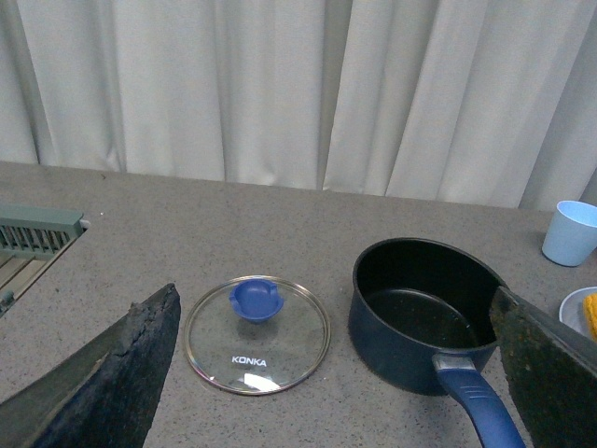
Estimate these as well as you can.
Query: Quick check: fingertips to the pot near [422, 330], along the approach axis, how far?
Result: Still 0.247 m.
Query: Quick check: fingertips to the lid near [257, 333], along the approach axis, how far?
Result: Still 0.236 m.
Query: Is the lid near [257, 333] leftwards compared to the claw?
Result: Yep
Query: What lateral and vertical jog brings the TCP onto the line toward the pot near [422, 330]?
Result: It needs 0.140 m right and 0.261 m down.
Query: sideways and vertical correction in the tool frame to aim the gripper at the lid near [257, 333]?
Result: Move the gripper 0.056 m left and 0.253 m down.
